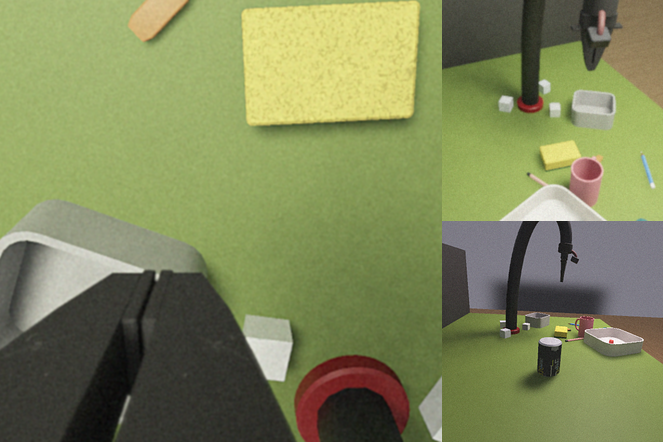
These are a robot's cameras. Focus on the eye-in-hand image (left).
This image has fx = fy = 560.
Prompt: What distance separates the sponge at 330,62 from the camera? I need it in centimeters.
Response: 32.3 centimeters

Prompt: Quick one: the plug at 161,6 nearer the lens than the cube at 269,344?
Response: Yes

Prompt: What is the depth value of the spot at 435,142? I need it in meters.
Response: 0.373 meters

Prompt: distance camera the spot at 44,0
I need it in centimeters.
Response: 35.0 centimeters

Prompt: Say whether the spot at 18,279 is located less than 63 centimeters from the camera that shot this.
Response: Yes

